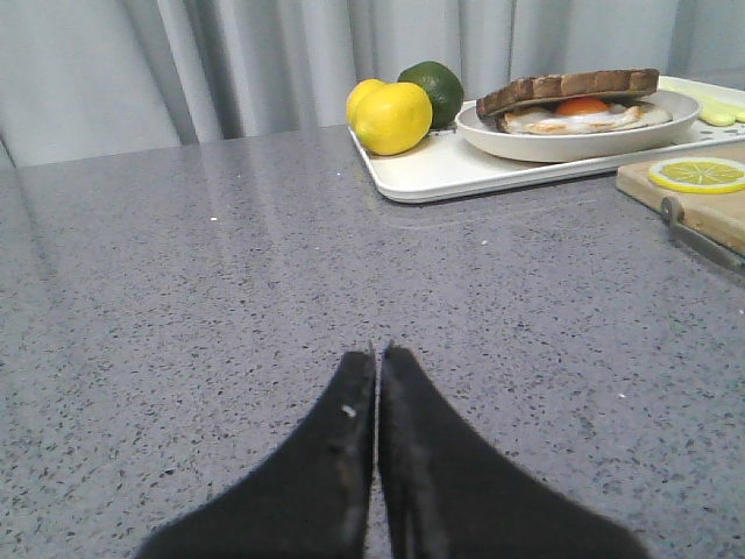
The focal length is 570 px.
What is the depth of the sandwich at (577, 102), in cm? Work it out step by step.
Actual size ≈ 14.6 cm
Endpoints: (476, 111), (640, 98)
Size in the image = √((640 − 476)² + (111 − 98)²) = 165 px
Distance = focal length × actual size / size in the image = 570 × 14.6 / 165 = 50.4 cm
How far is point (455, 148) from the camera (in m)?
0.542
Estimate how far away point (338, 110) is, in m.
0.701
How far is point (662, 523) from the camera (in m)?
0.170
